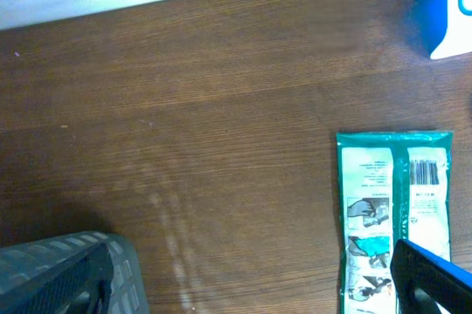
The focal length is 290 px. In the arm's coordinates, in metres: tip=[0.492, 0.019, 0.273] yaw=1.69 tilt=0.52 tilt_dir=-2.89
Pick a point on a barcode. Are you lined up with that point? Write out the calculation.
Barcode: pixel (424, 177)
Where the gripper would land: (269, 197)
Offset right in the picture ≈ 0.191 m
Offset up in the picture ≈ 0.028 m
Picture right, in the arm's axes = (cos(yaw), sin(yaw)) = (cos(1.69), sin(1.69)) = (-0.119, 0.993)
Picture up, in the arm's axes = (-sin(yaw), cos(yaw)) = (-0.993, -0.119)
Move = offset right × picture right + offset up × picture up = 0.191 × (-0.119, 0.993) + 0.028 × (-0.993, -0.119) = (-0.051, 0.186) m
Target = tip + move = (0.492, 0.019) + (-0.051, 0.186) = (0.441, 0.205) m
Distance to move = √((-0.051)² + 0.186²) = 0.193 m
Lined up (within 0.02 m)? 0.193 ≥ 0.02, so no
